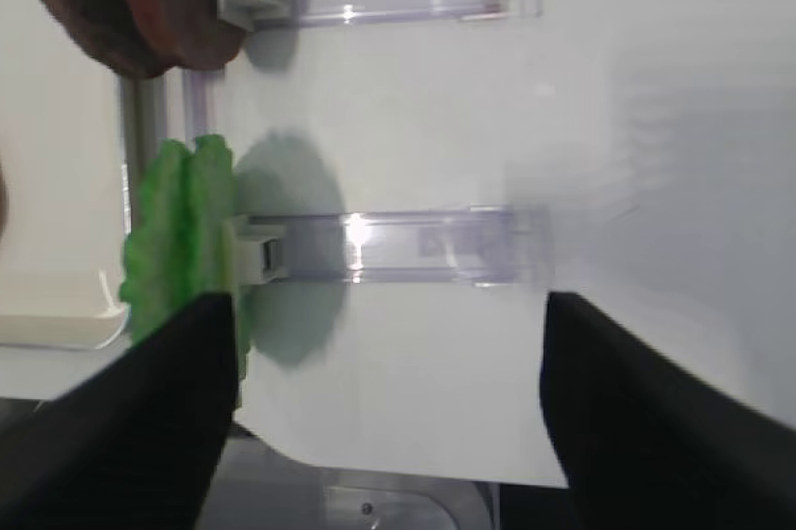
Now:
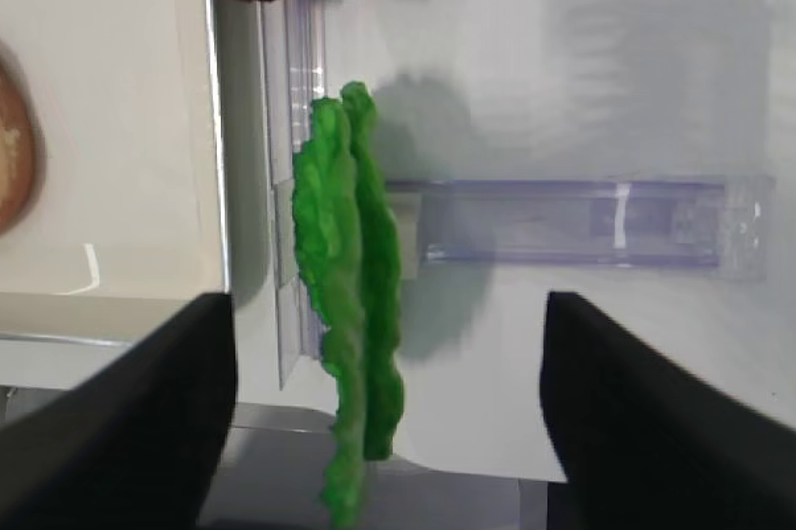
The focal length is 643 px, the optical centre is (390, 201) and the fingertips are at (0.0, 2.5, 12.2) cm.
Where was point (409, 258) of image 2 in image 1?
[254, 265]
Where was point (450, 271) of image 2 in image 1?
[311, 289]
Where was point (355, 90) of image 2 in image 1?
[212, 139]
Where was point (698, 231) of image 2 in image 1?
[499, 250]
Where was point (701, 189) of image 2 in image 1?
[498, 216]
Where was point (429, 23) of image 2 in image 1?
[289, 95]
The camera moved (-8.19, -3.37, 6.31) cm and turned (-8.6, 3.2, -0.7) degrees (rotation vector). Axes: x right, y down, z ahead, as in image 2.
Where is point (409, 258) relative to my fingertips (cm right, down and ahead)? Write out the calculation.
Match in image 1: (254, 265)
Lens distortion: small
Without the rotation = (254, 265) rotated by (8.6, -3.2, 0.7) degrees = (216, 167)
Shift in x = 216 - 409 = -193 px
Pixels from centre = 216 - 390 = -174 px
Depth = (focal length * move right - pixels from centre * move ahead) / shift = (643 * (-8.19) - (-174) * 6.31) / (-193) = (-5266.17 - (-1097.94)) / (-193) = -4168.23 / (-193) = 21.6 cm
Right of the camera = (x - centre x) * depth / focal length = (409 - 390) * 21.6 / 643 = 0.6 cm
Down from the camera = (y - centre y) * depth / focal length = (258 - 201) * 21.6 / 643 = 1.9 cm
From the fingertips = (right, down, depth) - fingertips = (0.6, 1.9, 21.6) - (0.0, 2.5, 12.2) = (0.6, -0.6, 9.4) cm
Is that point where the fingertips would close? no
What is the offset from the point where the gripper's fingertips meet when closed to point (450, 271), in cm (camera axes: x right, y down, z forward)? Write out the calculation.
Match in image 1: (311, 289)
Lens distortion: small
Without the rotation = (311, 289) rotated by (8.6, -3.2, 0.7) degrees = (275, 191)
Shift in x = 275 - 450 = -175 px
Pixels from centre = 275 - 390 = -115 px
Depth = (focal length * move right - pixels from centre * move ahead) / shift = (643 * (-8.19) - (-115) * 6.31) / (-175) = (-5266.17 - (-725.65)) / (-175) = -4540.52 / (-175) = 25.9 cm
Right of the camera = (x - centre x) * depth / focal length = (450 - 390) * 25.9 / 643 = 2.4 cm
Down from the camera = (y - centre y) * depth / focal length = (271 - 201) * 25.9 / 643 = 2.8 cm
From the fingertips = (right, down, depth) - fingertips = (2.4, 2.8, 25.9) - (0.0, 2.5, 12.2) = (2.4, 0.3, 13.7) cm
Is that point where the fingertips would close? no
